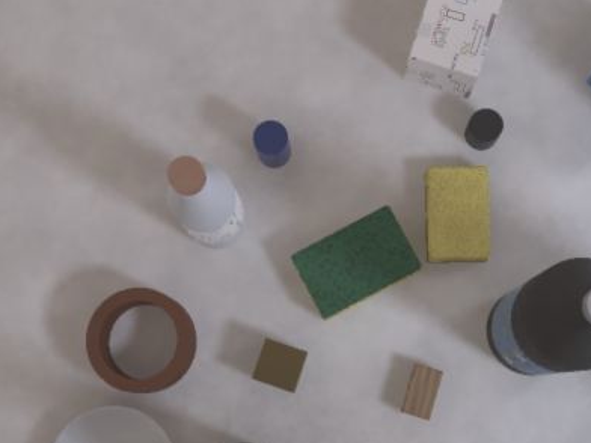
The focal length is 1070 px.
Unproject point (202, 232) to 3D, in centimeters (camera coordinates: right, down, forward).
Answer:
(-8.5, 1.0, 98.0)

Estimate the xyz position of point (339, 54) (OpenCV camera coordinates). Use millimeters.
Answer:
(46, -172, 1117)

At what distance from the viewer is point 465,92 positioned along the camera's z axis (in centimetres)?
108.7

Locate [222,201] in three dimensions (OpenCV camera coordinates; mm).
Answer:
(-64, -18, 939)

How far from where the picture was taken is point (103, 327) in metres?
1.042

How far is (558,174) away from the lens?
3.569 feet

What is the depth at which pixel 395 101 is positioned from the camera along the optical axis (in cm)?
110.7

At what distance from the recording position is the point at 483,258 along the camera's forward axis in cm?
105.1

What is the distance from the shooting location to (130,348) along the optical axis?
1077 mm

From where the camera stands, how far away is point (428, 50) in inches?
40.72

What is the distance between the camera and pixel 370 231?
1051mm

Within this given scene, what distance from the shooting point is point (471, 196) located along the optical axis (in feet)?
3.477
